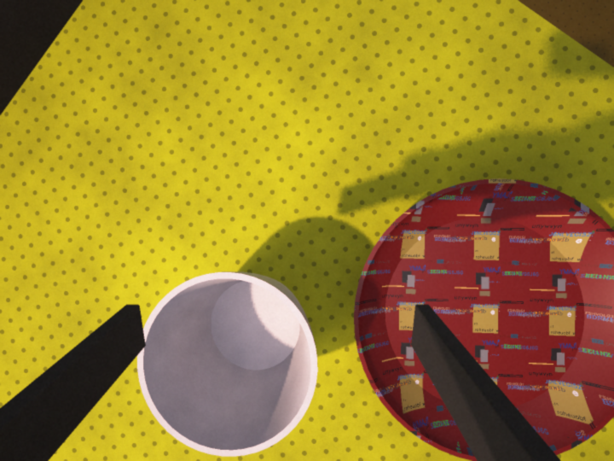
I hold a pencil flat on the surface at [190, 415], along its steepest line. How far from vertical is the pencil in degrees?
~8 degrees
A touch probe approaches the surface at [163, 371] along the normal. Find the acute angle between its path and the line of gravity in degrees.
~82 degrees
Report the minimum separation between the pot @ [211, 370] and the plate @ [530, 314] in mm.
~32mm
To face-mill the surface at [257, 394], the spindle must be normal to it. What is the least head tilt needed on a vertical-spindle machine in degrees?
~79 degrees
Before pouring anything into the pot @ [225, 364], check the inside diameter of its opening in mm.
~97mm
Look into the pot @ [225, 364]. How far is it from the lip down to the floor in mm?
~69mm
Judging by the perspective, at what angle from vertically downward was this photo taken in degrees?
~3 degrees
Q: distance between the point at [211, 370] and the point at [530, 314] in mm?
~242mm
